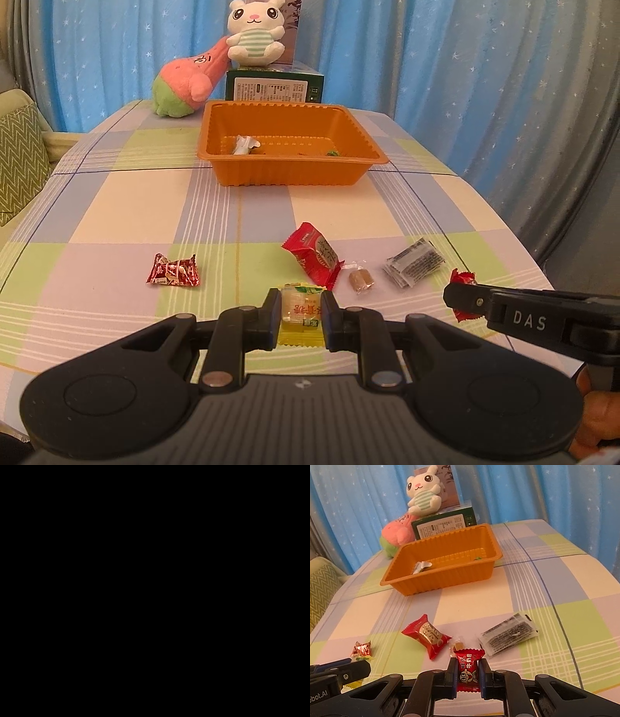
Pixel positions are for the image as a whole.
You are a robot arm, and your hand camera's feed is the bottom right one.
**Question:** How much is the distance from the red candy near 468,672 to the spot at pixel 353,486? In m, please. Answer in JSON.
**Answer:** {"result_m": 1.319}

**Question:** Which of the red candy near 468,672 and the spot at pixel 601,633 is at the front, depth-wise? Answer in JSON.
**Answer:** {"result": "red candy near 468,672"}

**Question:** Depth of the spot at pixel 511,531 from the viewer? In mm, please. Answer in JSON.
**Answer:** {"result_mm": 676}

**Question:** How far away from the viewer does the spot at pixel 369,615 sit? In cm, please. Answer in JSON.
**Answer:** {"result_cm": 42.5}

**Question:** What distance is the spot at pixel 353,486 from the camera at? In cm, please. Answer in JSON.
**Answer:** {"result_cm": 95.1}

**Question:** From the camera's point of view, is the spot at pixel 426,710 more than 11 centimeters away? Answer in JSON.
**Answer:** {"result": false}

